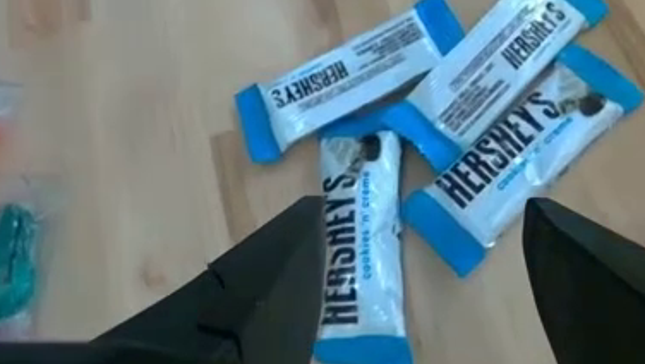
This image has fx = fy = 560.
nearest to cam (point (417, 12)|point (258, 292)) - point (258, 292)
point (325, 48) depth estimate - 9.1 inches
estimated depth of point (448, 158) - 7.6 inches
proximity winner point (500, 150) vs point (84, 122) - point (500, 150)
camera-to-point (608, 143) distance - 7.4 inches
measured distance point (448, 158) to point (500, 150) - 0.7 inches
